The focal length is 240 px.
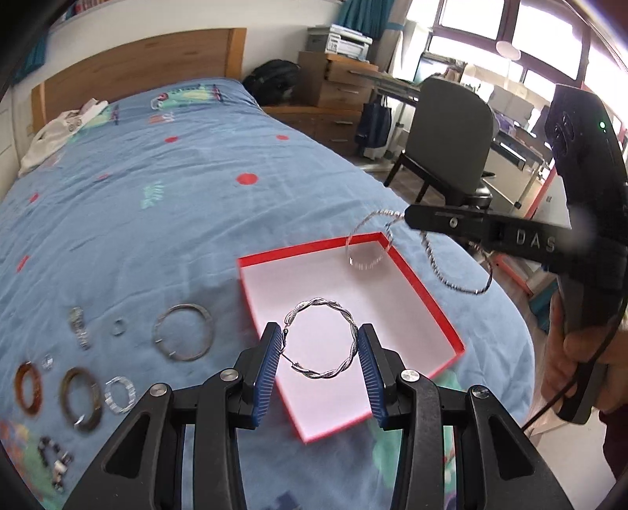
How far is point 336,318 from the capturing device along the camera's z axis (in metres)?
0.285

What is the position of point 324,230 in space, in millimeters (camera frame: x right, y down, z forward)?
(8, -58, 380)

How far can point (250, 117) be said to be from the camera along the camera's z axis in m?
0.803

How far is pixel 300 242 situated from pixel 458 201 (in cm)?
85.9

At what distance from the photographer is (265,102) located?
4.158 feet

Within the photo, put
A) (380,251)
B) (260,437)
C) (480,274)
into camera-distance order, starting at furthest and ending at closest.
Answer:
(480,274) → (380,251) → (260,437)

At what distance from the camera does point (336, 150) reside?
177.3 centimetres

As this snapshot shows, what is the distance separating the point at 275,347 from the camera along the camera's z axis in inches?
4.06

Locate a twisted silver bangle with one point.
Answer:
(322,342)

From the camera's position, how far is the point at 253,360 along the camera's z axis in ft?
0.282

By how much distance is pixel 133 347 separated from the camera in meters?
0.197

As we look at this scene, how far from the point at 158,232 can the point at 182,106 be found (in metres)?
0.971

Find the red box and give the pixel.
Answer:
(428, 302)

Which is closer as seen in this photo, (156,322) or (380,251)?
(156,322)

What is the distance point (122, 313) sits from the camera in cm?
21.6

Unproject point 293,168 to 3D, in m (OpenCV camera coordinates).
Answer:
(-0.058, -0.222, 0.512)

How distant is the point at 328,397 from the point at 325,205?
317mm

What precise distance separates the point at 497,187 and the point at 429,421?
1664mm

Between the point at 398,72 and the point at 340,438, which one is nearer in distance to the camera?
the point at 340,438
